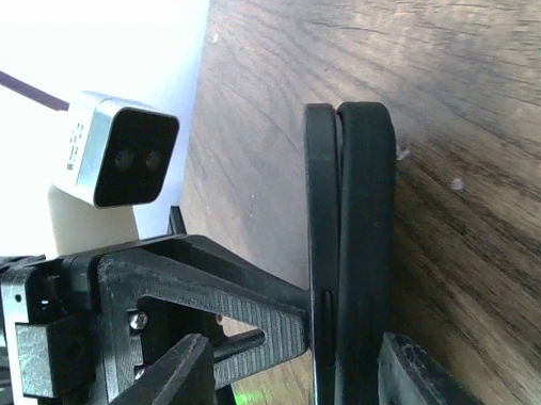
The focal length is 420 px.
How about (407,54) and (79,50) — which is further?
(79,50)

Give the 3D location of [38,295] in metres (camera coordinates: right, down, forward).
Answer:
(-0.083, 0.034, 0.152)

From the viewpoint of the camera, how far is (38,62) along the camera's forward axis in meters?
0.461

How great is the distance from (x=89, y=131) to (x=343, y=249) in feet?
0.370

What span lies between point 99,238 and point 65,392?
0.064m

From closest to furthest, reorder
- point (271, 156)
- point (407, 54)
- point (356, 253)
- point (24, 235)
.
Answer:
point (356, 253), point (407, 54), point (271, 156), point (24, 235)

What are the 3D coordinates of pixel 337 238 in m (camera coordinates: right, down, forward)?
(0.016, 0.009, 0.100)

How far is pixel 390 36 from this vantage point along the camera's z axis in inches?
5.79

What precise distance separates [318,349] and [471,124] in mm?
73

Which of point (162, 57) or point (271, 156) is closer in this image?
point (271, 156)

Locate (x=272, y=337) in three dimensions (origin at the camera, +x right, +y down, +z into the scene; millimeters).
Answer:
(1, 48, 149)

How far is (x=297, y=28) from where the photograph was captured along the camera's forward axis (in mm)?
222

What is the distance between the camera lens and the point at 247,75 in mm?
298

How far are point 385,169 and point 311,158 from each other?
0.058 feet

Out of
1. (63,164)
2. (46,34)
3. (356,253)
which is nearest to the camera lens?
(356,253)

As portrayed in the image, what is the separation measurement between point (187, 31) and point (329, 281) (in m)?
0.458

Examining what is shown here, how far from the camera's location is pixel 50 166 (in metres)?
0.169

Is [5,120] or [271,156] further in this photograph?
[5,120]

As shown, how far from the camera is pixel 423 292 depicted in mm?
124

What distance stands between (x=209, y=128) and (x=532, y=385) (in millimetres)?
343

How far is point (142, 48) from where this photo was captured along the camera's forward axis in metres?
0.484

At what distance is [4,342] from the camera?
0.610 ft

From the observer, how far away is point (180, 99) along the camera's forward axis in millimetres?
525
